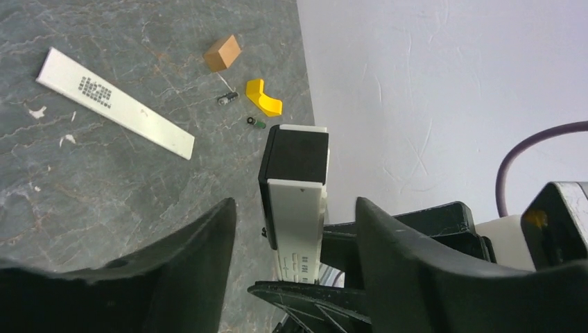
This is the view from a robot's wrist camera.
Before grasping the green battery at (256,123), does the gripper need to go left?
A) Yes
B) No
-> A) Yes
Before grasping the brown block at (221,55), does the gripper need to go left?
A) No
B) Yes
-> B) Yes
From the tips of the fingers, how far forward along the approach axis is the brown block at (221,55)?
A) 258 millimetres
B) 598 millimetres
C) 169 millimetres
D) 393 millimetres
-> A) 258 millimetres
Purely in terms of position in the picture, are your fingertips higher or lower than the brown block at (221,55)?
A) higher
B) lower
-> B) lower
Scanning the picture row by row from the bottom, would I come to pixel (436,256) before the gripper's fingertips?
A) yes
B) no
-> A) yes
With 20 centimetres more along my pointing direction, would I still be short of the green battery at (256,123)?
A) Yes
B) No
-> A) Yes
